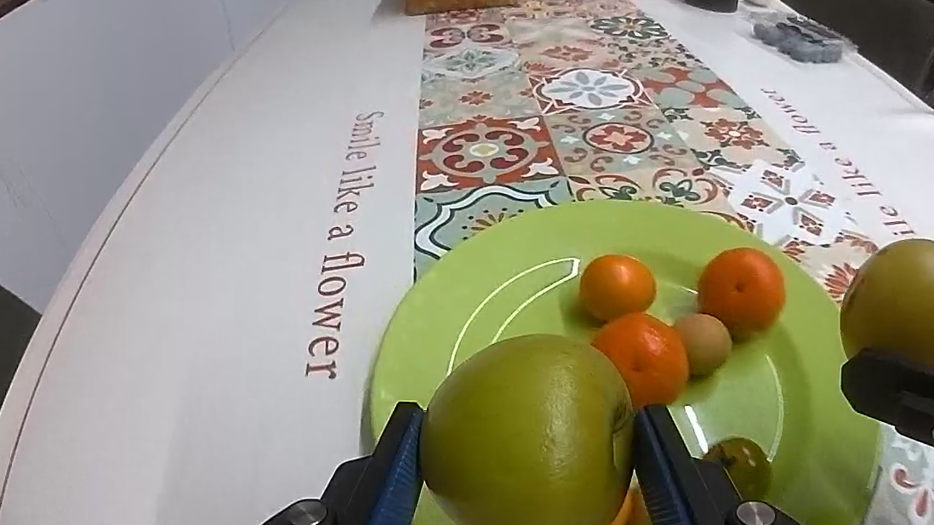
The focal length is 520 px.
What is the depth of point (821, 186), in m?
0.345
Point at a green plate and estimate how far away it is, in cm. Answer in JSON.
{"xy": [791, 375], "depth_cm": 21.9}
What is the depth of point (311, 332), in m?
0.256
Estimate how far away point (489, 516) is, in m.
0.094
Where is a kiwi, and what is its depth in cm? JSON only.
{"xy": [703, 343], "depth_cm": 21.4}
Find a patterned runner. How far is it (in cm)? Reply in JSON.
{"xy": [586, 112], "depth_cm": 41.7}
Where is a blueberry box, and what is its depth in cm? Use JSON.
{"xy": [798, 37], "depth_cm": 53.5}
